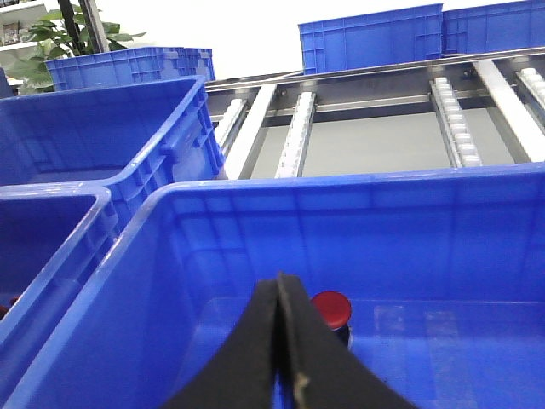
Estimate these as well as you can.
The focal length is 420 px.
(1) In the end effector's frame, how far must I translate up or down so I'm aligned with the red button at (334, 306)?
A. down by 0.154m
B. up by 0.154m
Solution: A. down by 0.154m
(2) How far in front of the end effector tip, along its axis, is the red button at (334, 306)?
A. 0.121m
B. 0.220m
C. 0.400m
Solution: B. 0.220m
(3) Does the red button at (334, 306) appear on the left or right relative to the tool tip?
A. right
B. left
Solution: A. right
